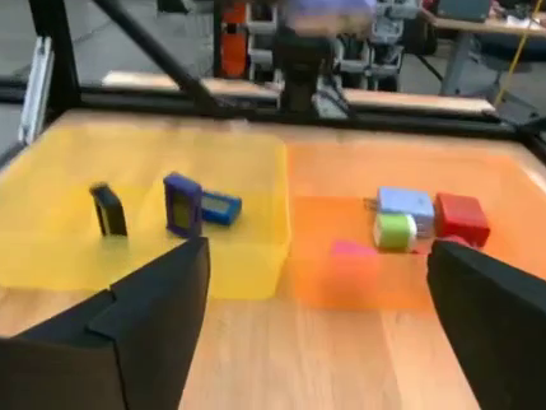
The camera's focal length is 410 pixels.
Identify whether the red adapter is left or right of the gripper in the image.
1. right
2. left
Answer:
1. right
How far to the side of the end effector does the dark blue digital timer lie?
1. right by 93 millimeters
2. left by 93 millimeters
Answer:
2. left by 93 millimeters
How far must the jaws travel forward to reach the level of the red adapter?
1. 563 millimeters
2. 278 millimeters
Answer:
2. 278 millimeters
